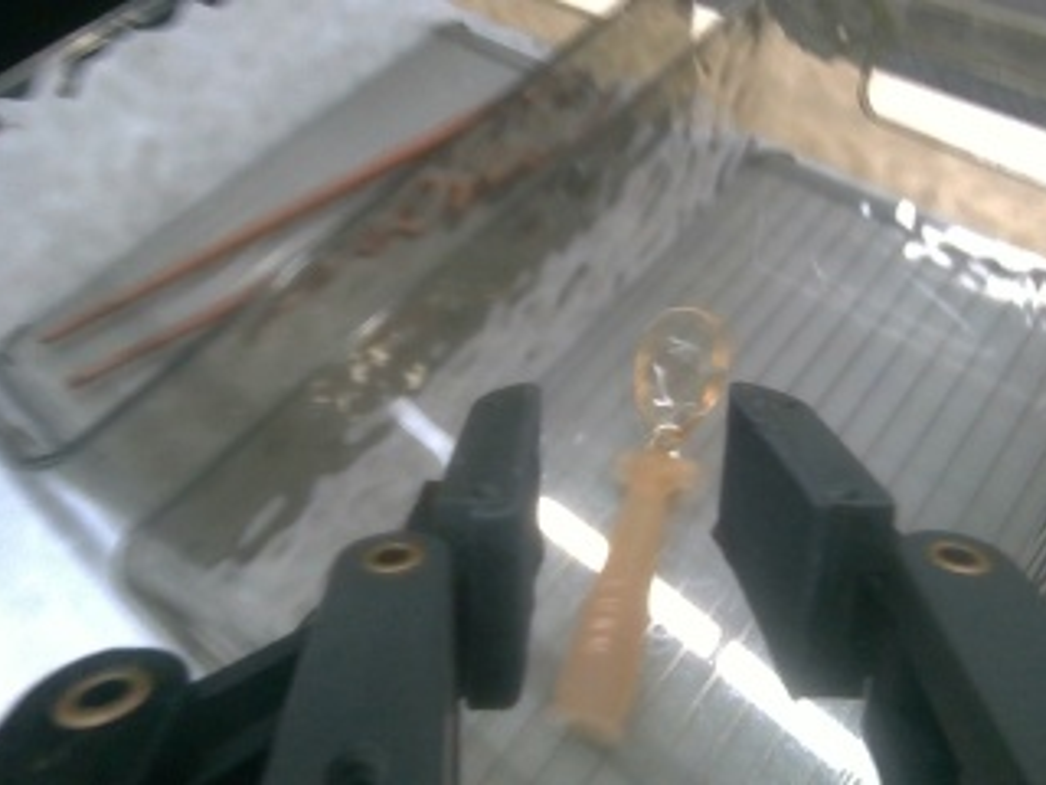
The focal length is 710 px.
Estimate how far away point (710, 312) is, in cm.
25.1
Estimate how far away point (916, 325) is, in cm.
24.2
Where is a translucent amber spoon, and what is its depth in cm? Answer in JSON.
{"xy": [681, 351], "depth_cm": 24.1}
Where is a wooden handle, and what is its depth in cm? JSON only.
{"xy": [596, 695], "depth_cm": 18.5}
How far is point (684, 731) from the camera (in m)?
0.18
